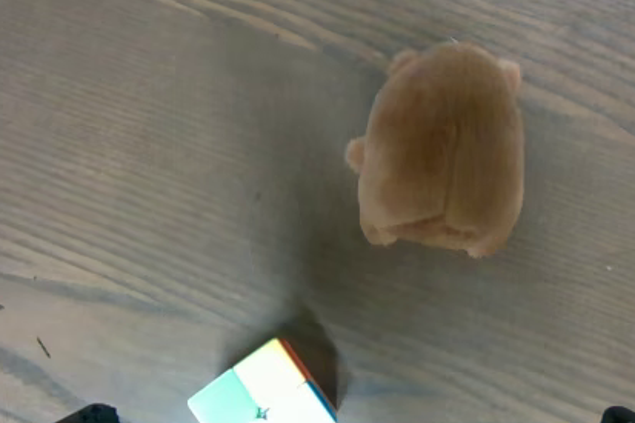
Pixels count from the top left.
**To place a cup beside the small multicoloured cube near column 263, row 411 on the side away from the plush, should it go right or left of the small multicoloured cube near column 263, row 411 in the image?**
left

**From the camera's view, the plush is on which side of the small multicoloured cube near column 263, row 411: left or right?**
right

